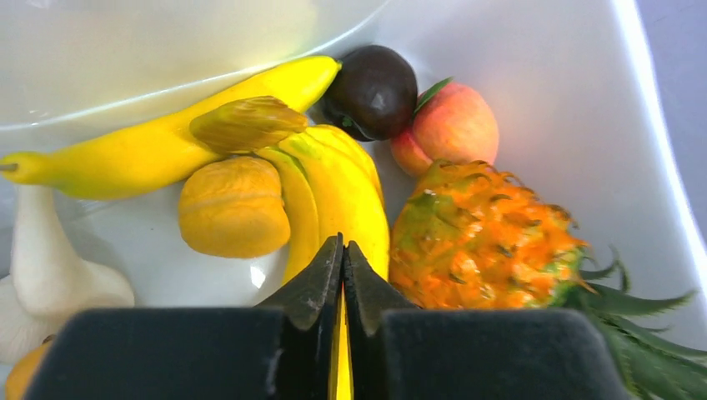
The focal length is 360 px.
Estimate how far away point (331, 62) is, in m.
0.211
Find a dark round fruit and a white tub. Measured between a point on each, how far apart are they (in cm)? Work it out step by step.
Dark round fruit: at (369, 99), depth ≈ 22.1 cm
White tub: at (551, 56), depth ≈ 20.6 cm
Offset across the image ≈ 10.7 cm
Depth offset = 22.1 - 20.6 = 1.5 cm
Distance = √(offset across the image² + depth offset²) = √(10.7² + 1.5²) = 10.8 cm
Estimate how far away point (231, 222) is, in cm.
17.8
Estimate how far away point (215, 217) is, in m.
0.178
